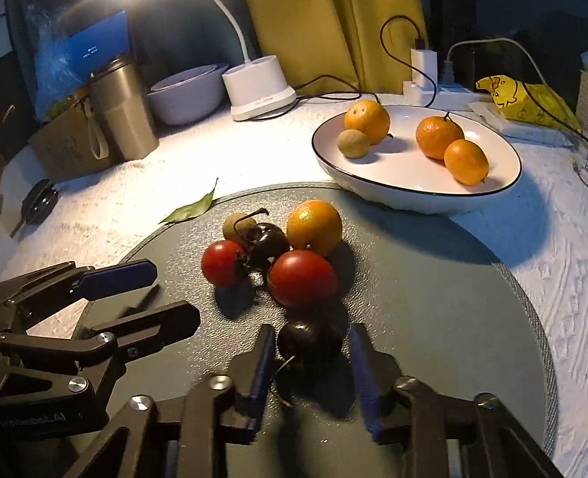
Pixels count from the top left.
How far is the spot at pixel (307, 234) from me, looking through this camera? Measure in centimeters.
14.4
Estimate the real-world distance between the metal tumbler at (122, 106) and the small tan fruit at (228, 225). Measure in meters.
0.294
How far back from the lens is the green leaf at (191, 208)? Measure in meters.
0.231
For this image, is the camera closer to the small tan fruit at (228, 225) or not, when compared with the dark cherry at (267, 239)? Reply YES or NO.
NO.
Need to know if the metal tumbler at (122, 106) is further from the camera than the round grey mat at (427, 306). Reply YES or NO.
YES.
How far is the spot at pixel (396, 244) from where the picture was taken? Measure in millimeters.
161
